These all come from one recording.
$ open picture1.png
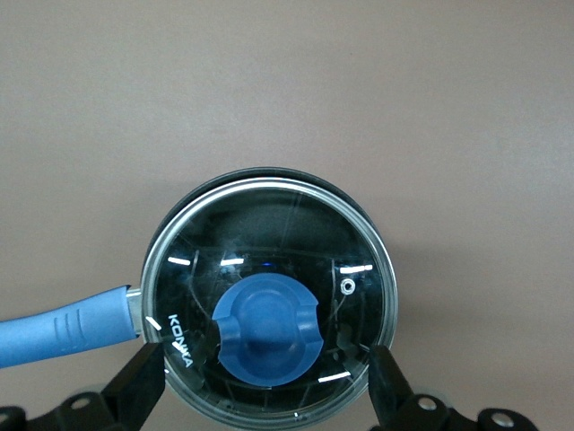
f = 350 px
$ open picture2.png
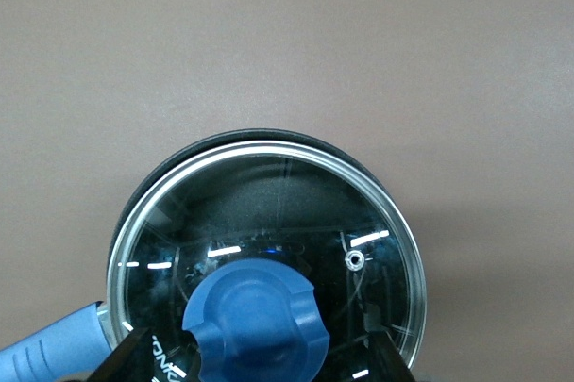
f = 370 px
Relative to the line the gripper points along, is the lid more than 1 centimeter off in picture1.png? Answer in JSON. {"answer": true}
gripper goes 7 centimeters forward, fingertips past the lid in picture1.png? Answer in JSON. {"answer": true}
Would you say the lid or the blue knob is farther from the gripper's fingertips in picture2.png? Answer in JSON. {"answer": "lid"}
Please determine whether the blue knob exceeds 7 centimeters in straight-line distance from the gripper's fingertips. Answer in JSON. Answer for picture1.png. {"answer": false}
